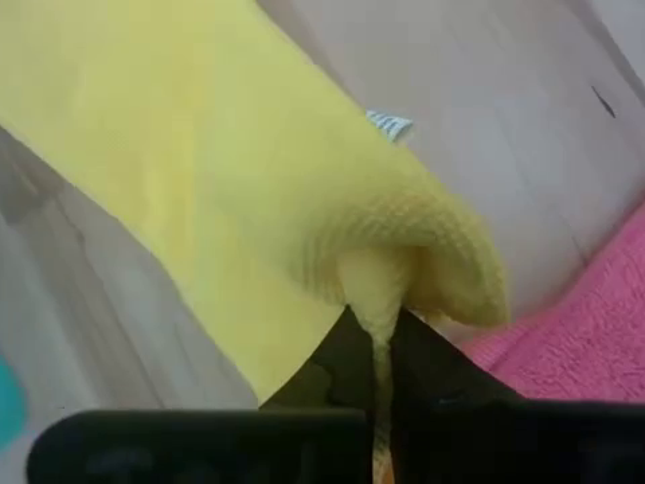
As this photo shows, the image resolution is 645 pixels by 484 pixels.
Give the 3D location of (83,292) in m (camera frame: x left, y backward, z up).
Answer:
(0.113, -0.206, -0.024)

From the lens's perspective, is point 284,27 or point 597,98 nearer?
point 597,98

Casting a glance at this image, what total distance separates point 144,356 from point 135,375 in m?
0.011

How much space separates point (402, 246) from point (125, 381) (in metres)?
0.161

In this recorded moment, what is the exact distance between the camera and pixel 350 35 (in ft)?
0.563

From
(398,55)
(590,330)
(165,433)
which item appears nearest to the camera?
(165,433)

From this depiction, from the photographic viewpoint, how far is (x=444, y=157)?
0.542 ft

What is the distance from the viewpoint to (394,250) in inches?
4.12

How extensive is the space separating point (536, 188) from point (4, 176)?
0.792ft

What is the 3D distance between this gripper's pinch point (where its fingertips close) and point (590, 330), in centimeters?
8.6

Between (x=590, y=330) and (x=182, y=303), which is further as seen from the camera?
(x=182, y=303)

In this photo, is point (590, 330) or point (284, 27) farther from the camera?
point (284, 27)

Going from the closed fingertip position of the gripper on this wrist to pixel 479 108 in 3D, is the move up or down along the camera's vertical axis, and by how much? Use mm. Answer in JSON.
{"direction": "up", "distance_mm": 68}

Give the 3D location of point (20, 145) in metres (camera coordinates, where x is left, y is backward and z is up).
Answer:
(0.146, -0.211, 0.047)

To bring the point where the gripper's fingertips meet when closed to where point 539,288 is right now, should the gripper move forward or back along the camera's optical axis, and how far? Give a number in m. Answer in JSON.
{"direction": "forward", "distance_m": 0.050}

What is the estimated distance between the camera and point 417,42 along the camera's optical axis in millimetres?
166

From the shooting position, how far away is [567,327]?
146 mm

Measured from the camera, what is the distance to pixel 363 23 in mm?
170

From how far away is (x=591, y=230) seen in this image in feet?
0.506

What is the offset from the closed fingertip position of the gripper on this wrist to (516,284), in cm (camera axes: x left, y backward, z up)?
(-6.1, -5.2, 0.3)

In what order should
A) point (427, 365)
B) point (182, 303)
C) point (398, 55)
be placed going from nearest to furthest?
point (427, 365), point (398, 55), point (182, 303)

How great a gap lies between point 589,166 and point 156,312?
184 millimetres

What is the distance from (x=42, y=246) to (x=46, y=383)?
67mm

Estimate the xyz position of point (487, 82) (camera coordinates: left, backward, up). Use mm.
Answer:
(-61, -160, 58)

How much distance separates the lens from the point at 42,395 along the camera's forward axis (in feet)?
0.702

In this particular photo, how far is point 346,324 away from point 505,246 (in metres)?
0.096

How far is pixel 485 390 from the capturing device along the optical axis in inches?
2.48
